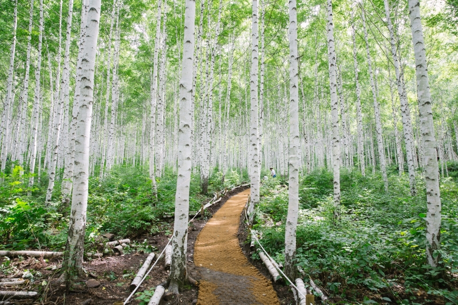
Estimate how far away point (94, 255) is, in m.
4.590
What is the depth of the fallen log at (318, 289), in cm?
341.6
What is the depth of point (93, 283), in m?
3.467
